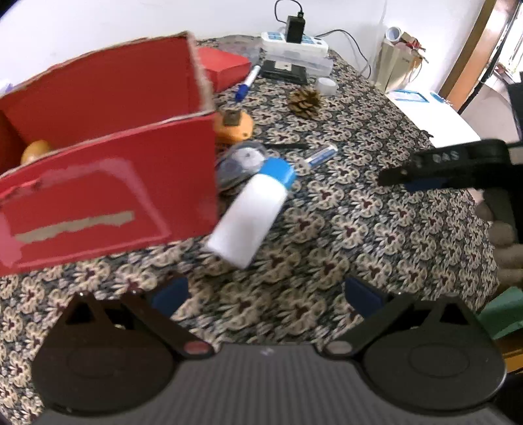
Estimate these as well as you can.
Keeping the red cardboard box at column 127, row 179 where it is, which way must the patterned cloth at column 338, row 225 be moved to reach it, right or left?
Left

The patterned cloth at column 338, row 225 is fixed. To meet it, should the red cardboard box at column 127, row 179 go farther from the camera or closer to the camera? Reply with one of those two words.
Farther

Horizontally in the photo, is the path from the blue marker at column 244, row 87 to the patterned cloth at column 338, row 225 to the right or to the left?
Right

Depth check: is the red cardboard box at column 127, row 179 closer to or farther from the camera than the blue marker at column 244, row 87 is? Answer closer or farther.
Closer

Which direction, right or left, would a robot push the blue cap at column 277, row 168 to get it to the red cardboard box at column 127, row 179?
Left

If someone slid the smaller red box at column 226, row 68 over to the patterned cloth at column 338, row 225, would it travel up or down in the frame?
Down

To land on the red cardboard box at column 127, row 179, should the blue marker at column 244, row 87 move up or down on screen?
Down

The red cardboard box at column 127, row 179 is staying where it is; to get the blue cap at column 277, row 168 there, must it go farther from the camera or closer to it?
Closer

